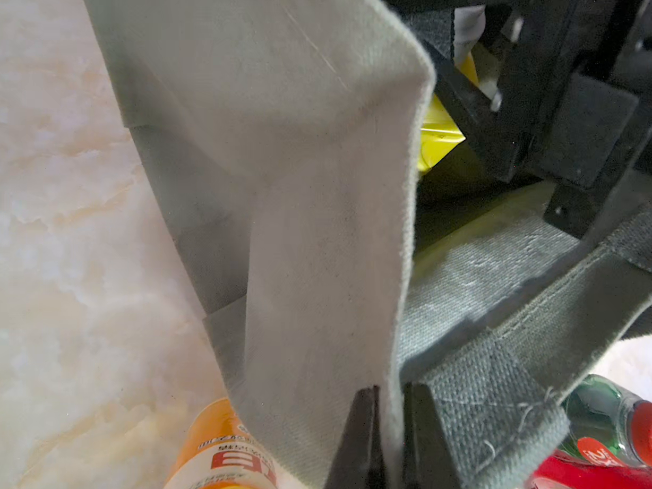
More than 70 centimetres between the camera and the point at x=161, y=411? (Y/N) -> N
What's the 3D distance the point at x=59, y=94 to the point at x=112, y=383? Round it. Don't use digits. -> twenty-two centimetres
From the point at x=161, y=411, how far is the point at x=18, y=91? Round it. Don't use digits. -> twenty-six centimetres
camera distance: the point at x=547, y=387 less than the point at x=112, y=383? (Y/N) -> Y
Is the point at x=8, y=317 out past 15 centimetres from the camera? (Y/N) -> Y
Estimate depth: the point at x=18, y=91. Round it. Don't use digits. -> thirty-two centimetres
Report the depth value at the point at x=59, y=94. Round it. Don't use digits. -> thirty-two centimetres
